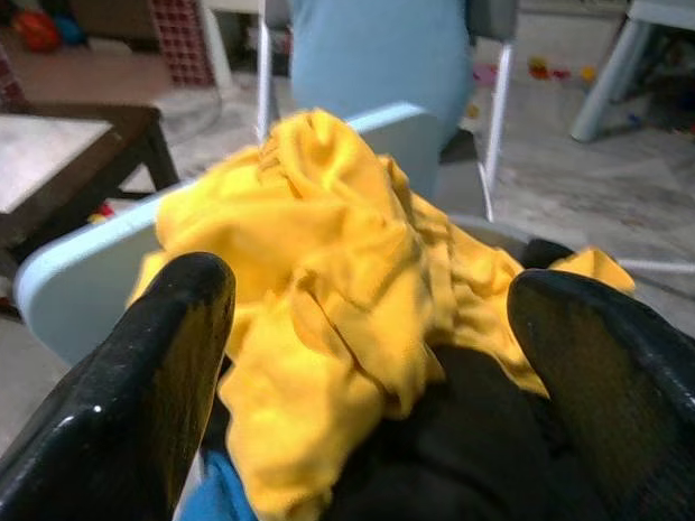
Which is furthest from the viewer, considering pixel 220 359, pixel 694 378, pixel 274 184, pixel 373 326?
pixel 274 184

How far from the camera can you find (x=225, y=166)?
0.929 ft

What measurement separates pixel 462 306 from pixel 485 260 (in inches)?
2.88

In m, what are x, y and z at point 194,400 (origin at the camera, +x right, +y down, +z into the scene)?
(-0.027, 0.024, 0.078)

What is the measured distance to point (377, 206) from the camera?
0.826ft

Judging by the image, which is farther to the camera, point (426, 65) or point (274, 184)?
point (426, 65)

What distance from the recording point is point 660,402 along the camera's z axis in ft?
0.20

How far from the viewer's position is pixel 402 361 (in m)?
0.18

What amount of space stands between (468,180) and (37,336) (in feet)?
2.15

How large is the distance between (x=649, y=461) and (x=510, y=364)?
0.25 metres

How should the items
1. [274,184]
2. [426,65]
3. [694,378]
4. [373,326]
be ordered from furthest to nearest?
1. [426,65]
2. [274,184]
3. [373,326]
4. [694,378]

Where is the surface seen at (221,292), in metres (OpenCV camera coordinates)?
(-0.026, 0.007, 0.092)

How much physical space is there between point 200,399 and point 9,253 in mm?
685

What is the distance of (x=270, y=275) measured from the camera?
0.21 meters

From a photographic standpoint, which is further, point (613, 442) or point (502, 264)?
point (502, 264)

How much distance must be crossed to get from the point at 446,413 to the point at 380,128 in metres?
0.28

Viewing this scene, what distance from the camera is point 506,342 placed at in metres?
0.31

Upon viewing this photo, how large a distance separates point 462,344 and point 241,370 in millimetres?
157

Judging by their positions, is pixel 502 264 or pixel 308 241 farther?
pixel 502 264

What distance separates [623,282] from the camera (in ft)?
1.06

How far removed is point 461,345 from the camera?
0.30 meters

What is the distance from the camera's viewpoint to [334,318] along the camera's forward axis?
0.18 metres

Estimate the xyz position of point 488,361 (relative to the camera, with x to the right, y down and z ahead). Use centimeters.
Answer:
(8.8, 6.3, 27.9)
